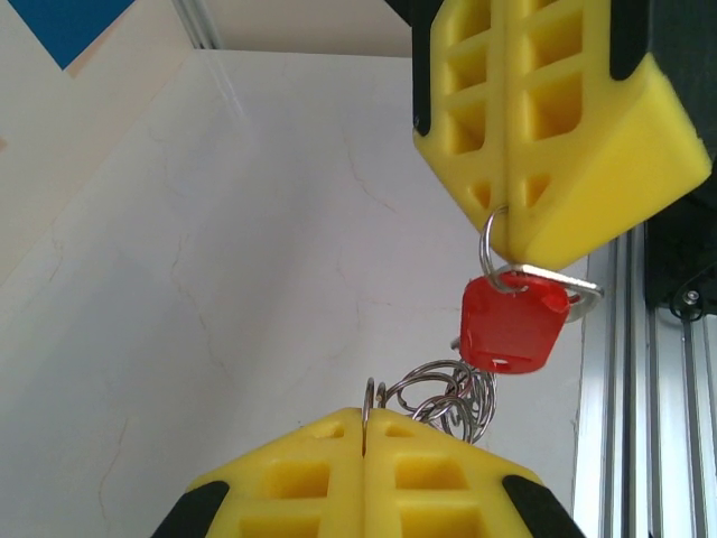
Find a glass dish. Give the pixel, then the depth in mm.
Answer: I can't tell, because I don't see any glass dish.
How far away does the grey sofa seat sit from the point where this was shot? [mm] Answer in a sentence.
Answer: I'd need a view that shows the grey sofa seat, and this one doesn't.
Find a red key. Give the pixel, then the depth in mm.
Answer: (x=512, y=324), 95 millimetres
